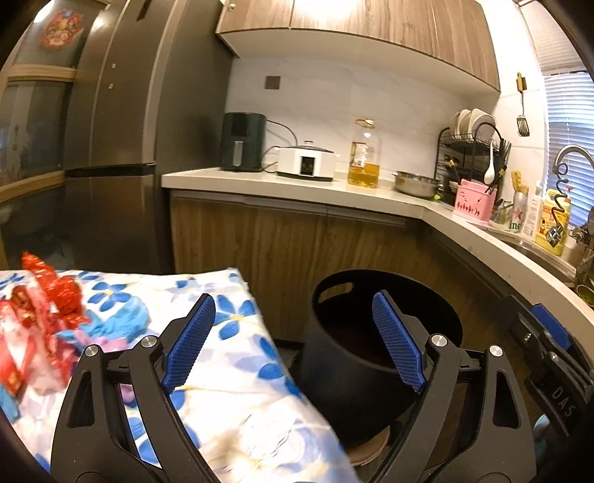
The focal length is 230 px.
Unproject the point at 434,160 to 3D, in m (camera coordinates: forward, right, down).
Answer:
(1.153, 0.870, -0.471)

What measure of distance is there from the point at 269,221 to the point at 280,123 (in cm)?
70.8

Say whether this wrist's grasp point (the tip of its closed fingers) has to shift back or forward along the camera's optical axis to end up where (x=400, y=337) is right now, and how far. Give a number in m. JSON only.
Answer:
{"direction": "back", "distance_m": 0.052}

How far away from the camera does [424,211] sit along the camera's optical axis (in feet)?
2.23

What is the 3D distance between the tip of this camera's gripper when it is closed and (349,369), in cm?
12.9

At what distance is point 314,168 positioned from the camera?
93.9cm

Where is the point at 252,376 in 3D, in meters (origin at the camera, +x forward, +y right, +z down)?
(0.234, -0.052, 0.170)

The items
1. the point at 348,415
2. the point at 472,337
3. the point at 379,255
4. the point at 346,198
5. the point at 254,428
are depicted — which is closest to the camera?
the point at 254,428

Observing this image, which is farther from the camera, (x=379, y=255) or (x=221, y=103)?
(x=221, y=103)

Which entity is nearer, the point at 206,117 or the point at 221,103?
the point at 206,117

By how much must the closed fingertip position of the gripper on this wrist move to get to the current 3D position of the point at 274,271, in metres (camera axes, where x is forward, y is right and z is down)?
(0.717, -0.076, 0.096)

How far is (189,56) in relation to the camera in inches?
25.52

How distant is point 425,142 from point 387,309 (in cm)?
141.4

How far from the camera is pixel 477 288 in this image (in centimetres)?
38.9

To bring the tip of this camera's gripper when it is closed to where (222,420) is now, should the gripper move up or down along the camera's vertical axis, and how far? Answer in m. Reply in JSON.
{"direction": "down", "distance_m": 0.152}

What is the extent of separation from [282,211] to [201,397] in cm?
64.7

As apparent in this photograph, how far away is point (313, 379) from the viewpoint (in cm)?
25.2

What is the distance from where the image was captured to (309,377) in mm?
259

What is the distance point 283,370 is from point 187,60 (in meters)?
1.09

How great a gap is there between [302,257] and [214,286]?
0.45m

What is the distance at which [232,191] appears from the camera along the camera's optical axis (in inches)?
29.62

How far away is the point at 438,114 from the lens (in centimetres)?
105.0

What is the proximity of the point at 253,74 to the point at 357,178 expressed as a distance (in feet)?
2.92

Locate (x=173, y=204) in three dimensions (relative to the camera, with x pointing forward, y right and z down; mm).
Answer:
(801, -478, -127)

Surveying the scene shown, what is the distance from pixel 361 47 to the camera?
79.2 centimetres

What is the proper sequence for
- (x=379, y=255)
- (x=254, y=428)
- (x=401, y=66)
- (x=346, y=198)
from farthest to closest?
1. (x=401, y=66)
2. (x=379, y=255)
3. (x=346, y=198)
4. (x=254, y=428)
